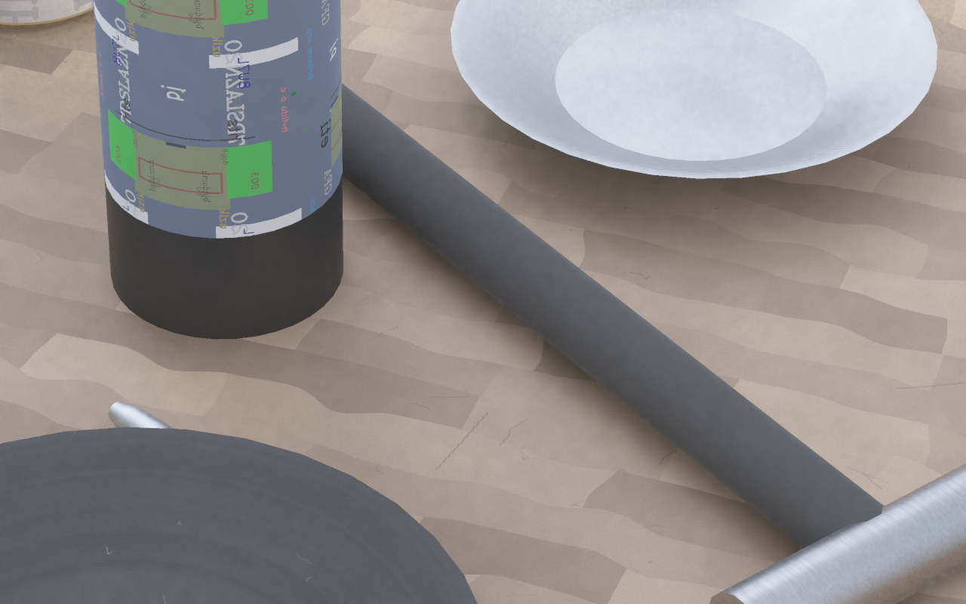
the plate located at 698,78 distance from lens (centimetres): 121
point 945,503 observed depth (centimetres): 100
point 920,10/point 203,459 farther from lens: point 920,10
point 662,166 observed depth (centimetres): 115
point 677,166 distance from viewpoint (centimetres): 116
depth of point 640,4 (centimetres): 124
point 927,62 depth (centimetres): 119
